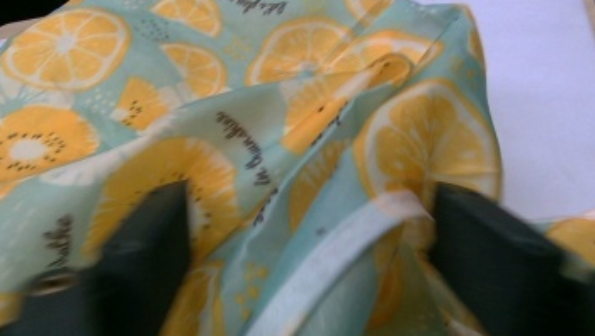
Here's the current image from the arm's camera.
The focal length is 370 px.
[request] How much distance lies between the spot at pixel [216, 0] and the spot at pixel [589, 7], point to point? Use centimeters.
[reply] It's about 22.6 cm.
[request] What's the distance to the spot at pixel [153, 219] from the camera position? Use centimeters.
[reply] I'd say 7.4 cm.
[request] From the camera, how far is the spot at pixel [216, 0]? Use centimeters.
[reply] 17.0 cm.
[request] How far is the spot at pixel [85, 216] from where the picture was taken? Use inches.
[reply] Depth: 3.4 in.
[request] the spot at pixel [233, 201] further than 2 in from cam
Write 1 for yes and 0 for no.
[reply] 1
